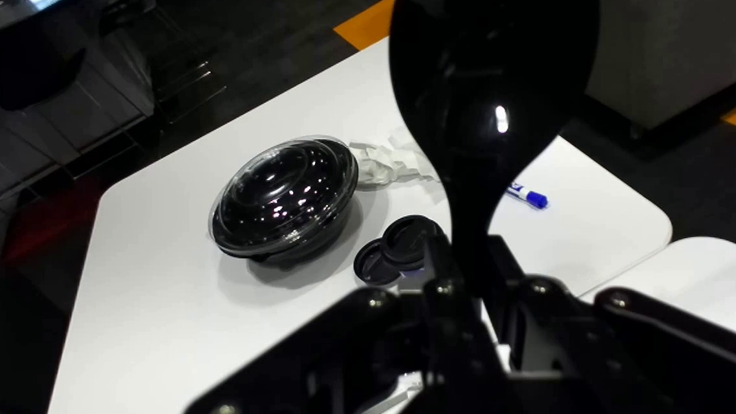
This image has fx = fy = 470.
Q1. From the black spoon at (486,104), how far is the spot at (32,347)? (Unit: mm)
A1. Best guess: 1137 millimeters.

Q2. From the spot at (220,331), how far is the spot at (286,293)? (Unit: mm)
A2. Best guess: 115 millimeters.

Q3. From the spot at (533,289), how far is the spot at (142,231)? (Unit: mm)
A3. Best guess: 1039 millimeters.

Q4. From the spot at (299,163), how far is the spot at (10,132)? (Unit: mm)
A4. Best guess: 2885 millimeters.

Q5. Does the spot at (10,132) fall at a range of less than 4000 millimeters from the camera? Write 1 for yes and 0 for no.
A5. 1

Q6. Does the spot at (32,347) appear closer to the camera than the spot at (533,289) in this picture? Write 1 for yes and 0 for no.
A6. 0

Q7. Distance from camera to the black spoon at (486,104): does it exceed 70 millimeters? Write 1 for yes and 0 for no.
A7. 1

